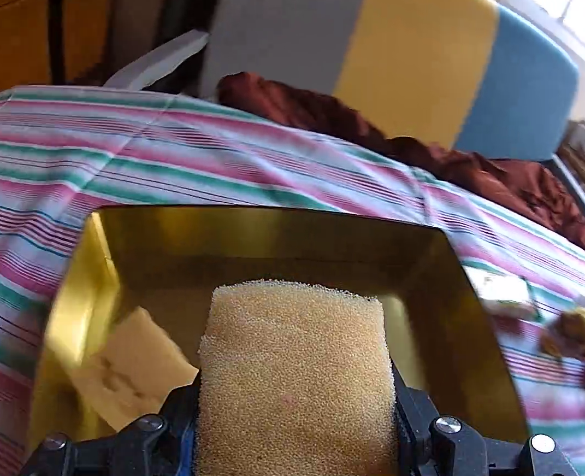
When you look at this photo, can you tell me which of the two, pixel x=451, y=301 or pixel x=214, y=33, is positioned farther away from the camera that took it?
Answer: pixel x=214, y=33
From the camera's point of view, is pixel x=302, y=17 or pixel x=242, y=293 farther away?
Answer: pixel x=302, y=17
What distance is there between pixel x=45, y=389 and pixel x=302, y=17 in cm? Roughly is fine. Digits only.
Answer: 91
